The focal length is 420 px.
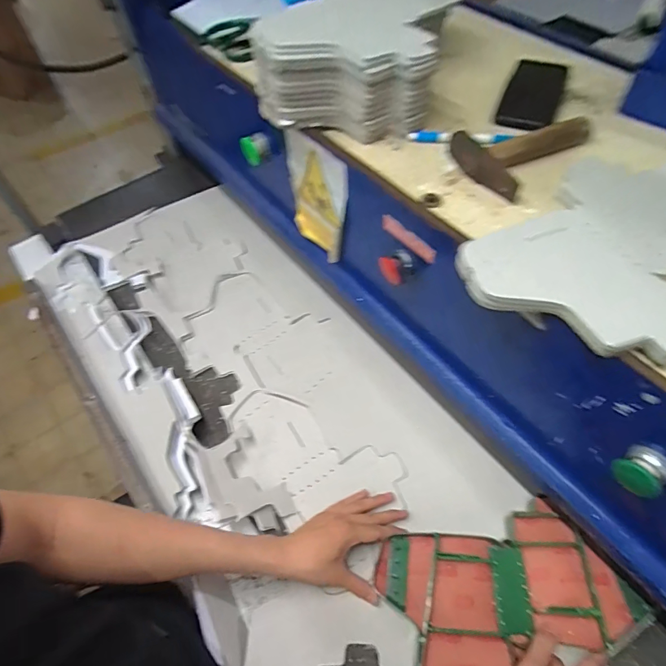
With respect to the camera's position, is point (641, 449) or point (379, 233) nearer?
point (641, 449)

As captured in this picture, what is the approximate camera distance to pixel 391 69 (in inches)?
19.22

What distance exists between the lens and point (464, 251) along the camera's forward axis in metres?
0.39

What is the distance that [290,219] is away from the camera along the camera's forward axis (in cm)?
71.8

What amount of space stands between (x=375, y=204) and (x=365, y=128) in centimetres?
9.8

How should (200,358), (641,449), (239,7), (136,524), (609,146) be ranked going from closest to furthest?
(641,449)
(136,524)
(609,146)
(200,358)
(239,7)

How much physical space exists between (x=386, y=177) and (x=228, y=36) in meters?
0.39

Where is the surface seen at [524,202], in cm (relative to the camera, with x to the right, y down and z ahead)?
(20.9, -13.8, 46.8)

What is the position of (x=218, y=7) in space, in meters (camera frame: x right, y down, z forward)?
(-0.227, -0.645, 0.949)

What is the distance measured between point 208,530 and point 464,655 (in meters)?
0.32

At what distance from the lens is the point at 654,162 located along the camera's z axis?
1.580 ft

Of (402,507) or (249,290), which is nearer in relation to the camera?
(402,507)

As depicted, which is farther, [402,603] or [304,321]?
[304,321]

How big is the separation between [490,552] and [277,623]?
277 mm

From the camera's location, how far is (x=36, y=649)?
229mm

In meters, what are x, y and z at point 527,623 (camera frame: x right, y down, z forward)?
(0.224, 0.335, 0.436)

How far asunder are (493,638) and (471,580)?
0.06m

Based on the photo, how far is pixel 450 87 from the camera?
65.6 centimetres

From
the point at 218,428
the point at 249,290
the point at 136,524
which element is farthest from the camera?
the point at 249,290

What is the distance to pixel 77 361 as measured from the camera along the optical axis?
0.75m

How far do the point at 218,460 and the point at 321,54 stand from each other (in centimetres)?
49.9

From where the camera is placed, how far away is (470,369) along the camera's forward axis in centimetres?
52.3

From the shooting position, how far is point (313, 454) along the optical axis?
23.83 inches
